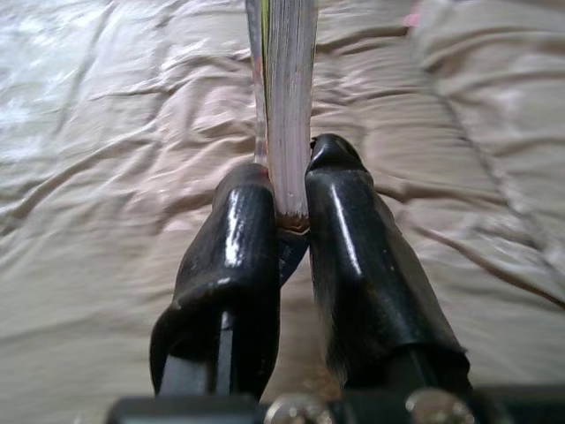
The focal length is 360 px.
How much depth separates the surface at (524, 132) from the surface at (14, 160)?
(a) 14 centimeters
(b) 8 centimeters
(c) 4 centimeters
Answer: a
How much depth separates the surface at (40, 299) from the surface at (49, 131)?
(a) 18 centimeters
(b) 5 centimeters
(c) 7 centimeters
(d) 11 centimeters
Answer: a
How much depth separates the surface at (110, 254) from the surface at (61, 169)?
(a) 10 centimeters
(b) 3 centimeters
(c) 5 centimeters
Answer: a
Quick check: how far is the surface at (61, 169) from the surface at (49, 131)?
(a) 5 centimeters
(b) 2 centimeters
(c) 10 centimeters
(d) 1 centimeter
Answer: c
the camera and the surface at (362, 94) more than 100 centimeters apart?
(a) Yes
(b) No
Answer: b
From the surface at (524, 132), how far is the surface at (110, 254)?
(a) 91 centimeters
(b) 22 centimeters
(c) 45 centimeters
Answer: c
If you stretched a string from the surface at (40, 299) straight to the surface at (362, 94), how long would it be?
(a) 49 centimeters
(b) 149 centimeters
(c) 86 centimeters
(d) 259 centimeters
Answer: a
